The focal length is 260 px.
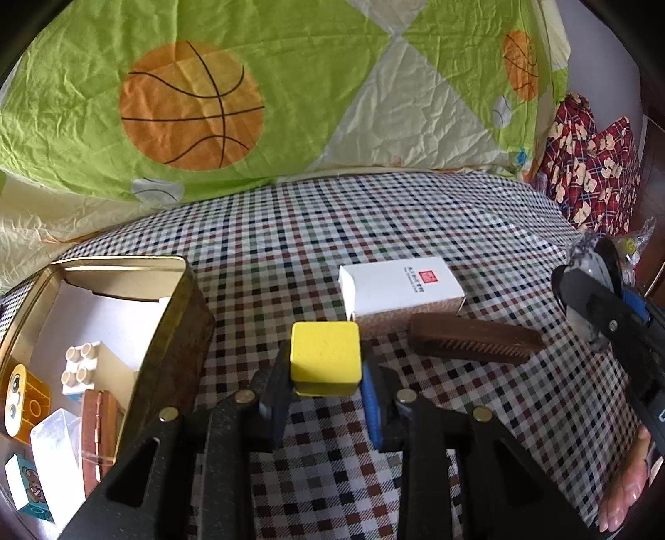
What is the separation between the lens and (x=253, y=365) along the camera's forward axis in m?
0.143

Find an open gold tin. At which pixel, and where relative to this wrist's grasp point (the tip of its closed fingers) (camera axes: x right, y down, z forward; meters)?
[178, 332], offset (-0.075, -0.010, -0.016)

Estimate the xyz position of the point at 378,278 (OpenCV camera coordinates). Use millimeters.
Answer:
(34, -4, 159)

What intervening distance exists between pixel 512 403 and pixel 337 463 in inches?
4.55

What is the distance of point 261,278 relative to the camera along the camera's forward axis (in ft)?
0.640

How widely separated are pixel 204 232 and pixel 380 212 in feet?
0.616

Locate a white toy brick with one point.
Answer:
(83, 365)

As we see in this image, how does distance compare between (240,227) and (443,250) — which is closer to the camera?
(443,250)

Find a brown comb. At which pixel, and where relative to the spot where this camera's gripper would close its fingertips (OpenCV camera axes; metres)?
(473,344), offset (0.088, 0.001, -0.001)

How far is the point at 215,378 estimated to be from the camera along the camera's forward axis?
13.6cm

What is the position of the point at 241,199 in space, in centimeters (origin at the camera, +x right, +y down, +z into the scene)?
(-10.5, -10.6, 29.4)

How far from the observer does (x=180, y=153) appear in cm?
21.3

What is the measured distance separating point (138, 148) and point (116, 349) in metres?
0.204

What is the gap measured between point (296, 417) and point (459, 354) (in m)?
0.104

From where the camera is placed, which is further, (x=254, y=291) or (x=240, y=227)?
(x=240, y=227)

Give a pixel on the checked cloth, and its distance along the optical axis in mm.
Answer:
[416,216], 263 mm

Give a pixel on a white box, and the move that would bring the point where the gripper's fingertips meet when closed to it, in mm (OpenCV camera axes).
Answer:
[400, 287], offset (47, -33, 23)

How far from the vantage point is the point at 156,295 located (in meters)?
0.161

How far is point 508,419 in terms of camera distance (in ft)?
0.360

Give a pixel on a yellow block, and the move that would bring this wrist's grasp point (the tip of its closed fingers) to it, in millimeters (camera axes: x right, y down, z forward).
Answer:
(325,358), offset (0, -4, -28)

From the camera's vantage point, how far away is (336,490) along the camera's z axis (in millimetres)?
93

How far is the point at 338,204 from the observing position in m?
0.274

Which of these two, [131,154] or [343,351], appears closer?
[343,351]
